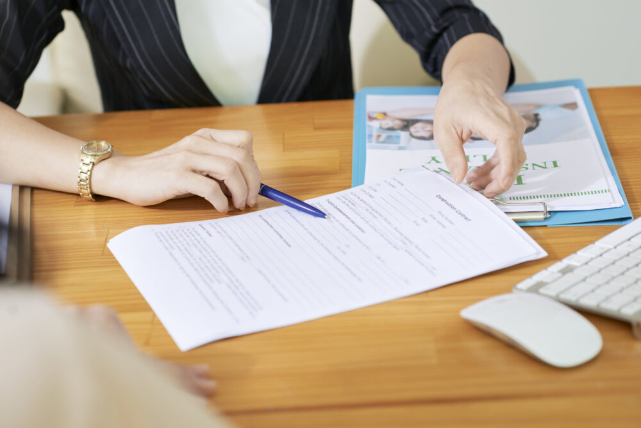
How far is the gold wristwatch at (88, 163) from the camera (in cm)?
136.1
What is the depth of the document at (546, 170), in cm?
139.8
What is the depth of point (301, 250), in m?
1.213
